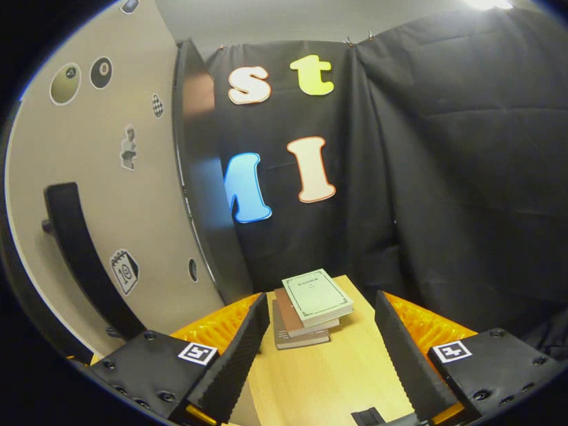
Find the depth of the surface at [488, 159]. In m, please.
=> 0.452
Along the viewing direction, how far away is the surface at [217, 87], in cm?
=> 75.2
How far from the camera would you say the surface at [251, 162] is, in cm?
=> 83.5
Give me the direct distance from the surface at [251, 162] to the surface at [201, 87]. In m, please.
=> 0.419
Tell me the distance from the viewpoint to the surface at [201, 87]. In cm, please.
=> 45.2
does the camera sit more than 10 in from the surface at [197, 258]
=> Yes.
